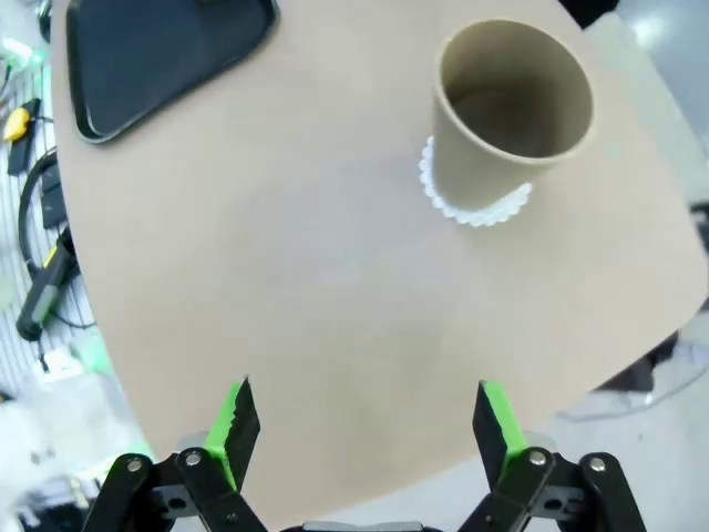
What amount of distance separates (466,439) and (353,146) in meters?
0.272

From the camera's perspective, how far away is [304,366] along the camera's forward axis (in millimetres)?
334

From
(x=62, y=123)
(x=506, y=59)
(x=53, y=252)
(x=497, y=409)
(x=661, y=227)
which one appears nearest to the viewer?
(x=497, y=409)

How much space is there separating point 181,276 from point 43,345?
406mm

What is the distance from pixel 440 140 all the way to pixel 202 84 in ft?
0.898

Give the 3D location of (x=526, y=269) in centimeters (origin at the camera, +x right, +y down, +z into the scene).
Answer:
(14.4, -0.7, 31.8)

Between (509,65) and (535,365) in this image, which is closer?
(509,65)

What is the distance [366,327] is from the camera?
1.083 ft

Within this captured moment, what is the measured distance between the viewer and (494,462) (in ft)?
0.328

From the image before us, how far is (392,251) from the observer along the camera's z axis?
1.084 feet

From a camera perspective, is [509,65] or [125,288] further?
[125,288]

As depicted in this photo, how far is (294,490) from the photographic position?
332mm

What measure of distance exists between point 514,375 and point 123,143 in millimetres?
446

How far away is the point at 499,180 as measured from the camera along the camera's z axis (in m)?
0.210

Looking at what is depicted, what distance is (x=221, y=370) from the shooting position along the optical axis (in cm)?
34.1

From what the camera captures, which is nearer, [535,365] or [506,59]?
[506,59]

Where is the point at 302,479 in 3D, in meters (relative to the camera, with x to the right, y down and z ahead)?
(-0.048, 0.182, 0.331)

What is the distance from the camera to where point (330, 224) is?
0.336 metres

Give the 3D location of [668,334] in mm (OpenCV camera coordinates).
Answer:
(300, 54, 300)

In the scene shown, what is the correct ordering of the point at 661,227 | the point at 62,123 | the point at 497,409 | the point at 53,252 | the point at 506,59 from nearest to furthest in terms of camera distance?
the point at 497,409, the point at 506,59, the point at 661,227, the point at 62,123, the point at 53,252

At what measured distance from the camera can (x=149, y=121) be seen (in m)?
0.361

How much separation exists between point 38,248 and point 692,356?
1.920m

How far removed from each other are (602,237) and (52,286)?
0.699 meters
